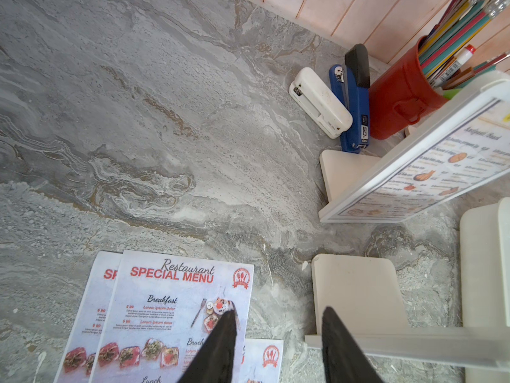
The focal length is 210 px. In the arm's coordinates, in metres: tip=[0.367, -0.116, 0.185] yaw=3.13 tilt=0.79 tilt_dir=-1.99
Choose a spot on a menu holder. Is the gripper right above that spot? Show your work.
Menu holder: pixel (499, 125)
Where the gripper would land: (224, 278)
Offset right in the image: about 0.177 m
Offset up in the image: about 0.115 m
Image right, in the arm's axes = (cos(yaw), sin(yaw)) = (cos(3.13), sin(3.13)) = (-1.000, 0.012)
Image up, in the arm's axes = (-sin(yaw), cos(yaw)) = (-0.012, -1.000)
Move = offset right * image right + offset up * image up = 0.177 * (-1.000, 0.012) + 0.115 * (-0.012, -1.000) = (-0.178, -0.113) m
Target = tip + move = (0.367, -0.116) + (-0.178, -0.113) = (0.189, -0.229) m
Length of the move = sqrt((-0.178)^2 + (-0.113)^2) = 0.211 m
Lined up (within 0.02 m)? 0.211 >= 0.02, so no
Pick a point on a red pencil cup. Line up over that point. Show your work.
Red pencil cup: pixel (404, 99)
Where the gripper would land: (224, 278)
Offset right in the image: about 0.223 m
Offset up in the image: about 0.222 m
Image right, in the arm's axes = (cos(yaw), sin(yaw)) = (cos(3.13), sin(3.13)) = (-1.000, 0.012)
Image up, in the arm's axes = (-sin(yaw), cos(yaw)) = (-0.012, -1.000)
Move = offset right * image right + offset up * image up = 0.223 * (-1.000, 0.012) + 0.222 * (-0.012, -1.000) = (-0.226, -0.219) m
Target = tip + move = (0.367, -0.116) + (-0.226, -0.219) = (0.141, -0.335) m
Length of the move = sqrt((-0.226)^2 + (-0.219)^2) = 0.315 m
Lined up to begin with (within 0.02 m)? 0.315 >= 0.02, so no
